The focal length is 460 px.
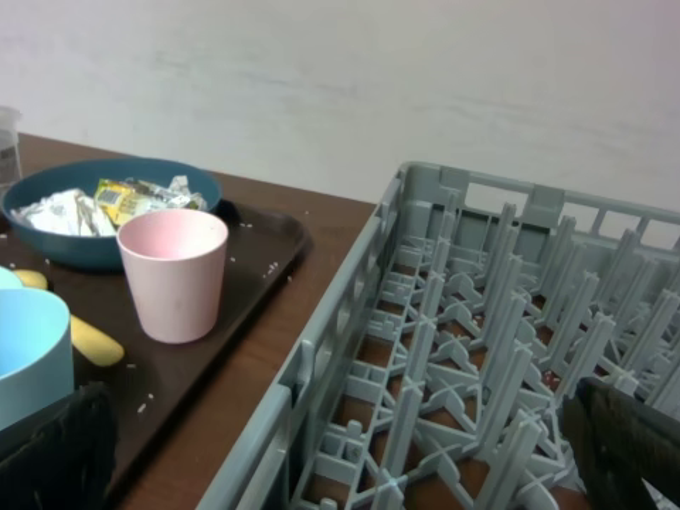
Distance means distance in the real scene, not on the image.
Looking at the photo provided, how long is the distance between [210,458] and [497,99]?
0.480 m

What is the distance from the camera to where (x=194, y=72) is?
610 millimetres

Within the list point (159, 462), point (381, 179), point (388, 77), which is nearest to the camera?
point (159, 462)

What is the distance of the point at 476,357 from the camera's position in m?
0.366

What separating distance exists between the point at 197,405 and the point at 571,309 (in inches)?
10.93

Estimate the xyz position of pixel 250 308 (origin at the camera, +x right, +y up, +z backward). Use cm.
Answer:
(-7.5, -4.4, -38.1)

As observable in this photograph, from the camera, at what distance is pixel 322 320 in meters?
0.239

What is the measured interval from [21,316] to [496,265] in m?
0.385

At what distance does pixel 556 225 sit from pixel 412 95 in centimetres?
22.8

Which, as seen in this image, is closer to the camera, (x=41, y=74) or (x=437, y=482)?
(x=437, y=482)

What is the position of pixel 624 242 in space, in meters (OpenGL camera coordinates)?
(0.270, 0.012, -0.438)

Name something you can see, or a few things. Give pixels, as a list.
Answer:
- rack floor (550,326)

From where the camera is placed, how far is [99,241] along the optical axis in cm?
37.3

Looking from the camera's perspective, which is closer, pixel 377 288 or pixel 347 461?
pixel 347 461

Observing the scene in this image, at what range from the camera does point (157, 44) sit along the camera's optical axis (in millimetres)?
604

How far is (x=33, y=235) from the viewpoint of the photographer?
382 millimetres

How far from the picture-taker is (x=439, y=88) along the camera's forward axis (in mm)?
547

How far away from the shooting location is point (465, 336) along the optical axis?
1.278 feet
